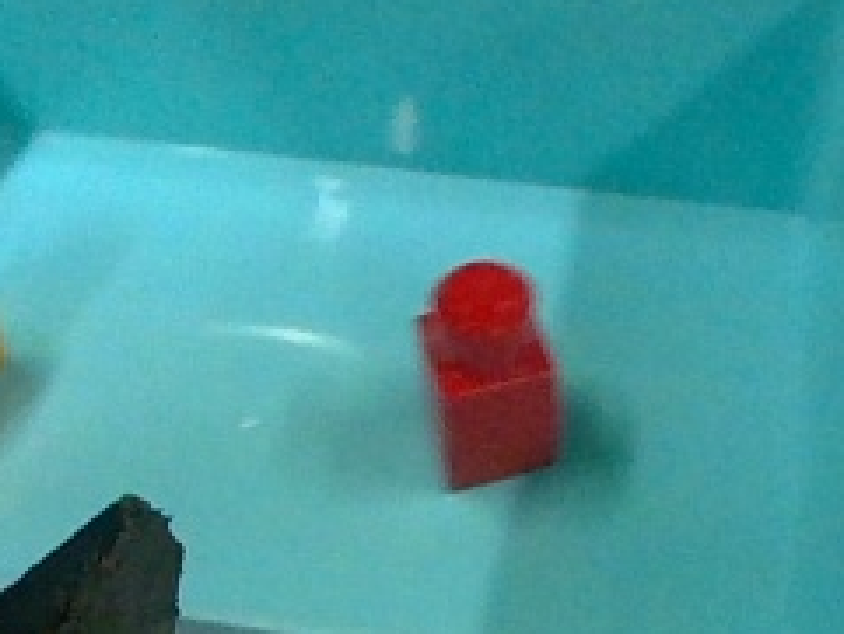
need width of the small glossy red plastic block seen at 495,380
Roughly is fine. 3 cm
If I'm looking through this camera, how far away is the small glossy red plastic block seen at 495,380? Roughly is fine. 36 cm
